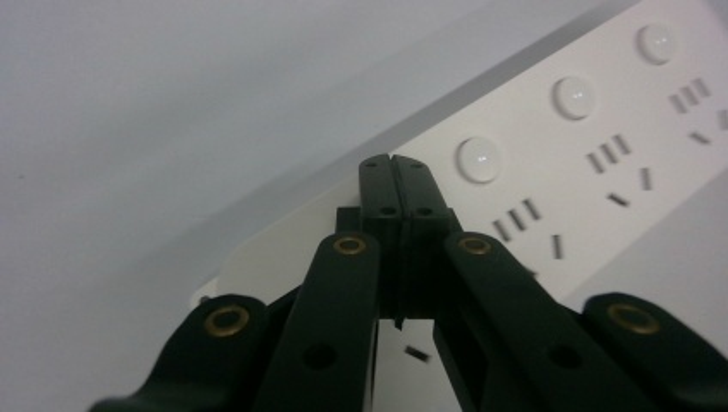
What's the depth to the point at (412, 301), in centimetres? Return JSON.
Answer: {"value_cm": 8.4}
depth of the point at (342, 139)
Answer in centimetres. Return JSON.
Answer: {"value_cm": 14.4}
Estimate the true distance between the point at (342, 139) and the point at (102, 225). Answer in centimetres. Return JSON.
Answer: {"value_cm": 8.9}
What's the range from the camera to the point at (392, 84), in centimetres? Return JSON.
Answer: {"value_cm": 15.1}
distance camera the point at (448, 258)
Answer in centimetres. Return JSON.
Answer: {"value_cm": 7.4}
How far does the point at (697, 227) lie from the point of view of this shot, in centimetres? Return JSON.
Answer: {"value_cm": 16.6}
